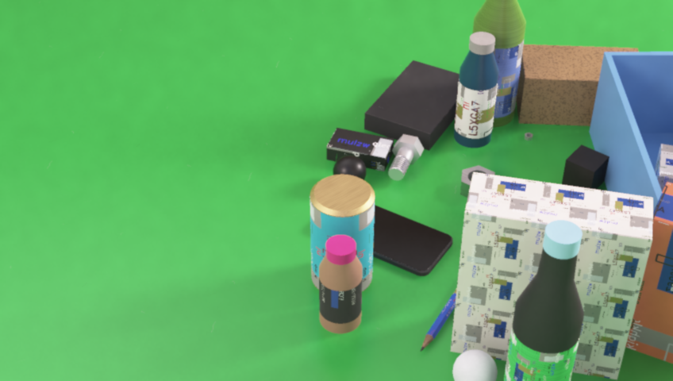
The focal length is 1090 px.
The bottle near (340, 286) closer than 170 centimetres to the lens? (Y/N) Y
The can near (342, 217) closer than 240 centimetres to the lens? (Y/N) Y
Point (533, 35) closer than 400 centimetres to the lens? (Y/N) Y
The box near (361, 148) closer than 300 centimetres to the lens? (Y/N) Y
Point (495, 104) closer than 300 centimetres to the lens? (Y/N) Y
